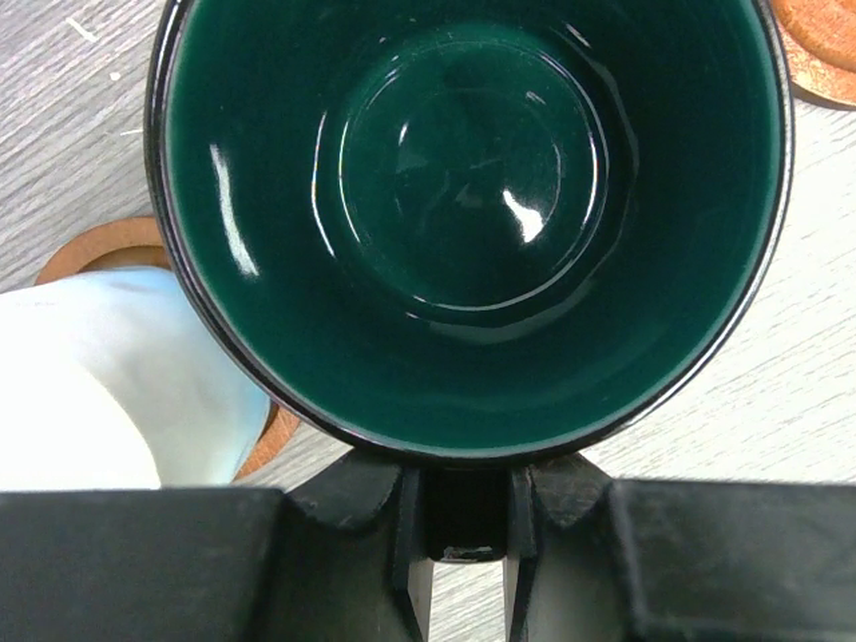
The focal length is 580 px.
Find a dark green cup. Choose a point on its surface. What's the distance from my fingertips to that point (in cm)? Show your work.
Where the fingertips would meet: at (466, 394), depth ≈ 14.9 cm
Dark green cup: at (470, 181), depth ≈ 14.2 cm
Forward = object depth − fingertip depth = 14.2 − 14.9 = -0.7 cm
Right of the fingertips ≈ 0.1 cm
Down from the fingertips ≈ -5.3 cm
Total distance = √(forward² + right² + down²) = √((-0.7)² + 0.1² + (-5.3)²) = 5.3 cm
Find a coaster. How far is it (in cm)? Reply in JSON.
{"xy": [119, 244], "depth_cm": 20.8}
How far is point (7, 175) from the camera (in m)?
0.214
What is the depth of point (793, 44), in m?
0.187
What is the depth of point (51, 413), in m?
0.133
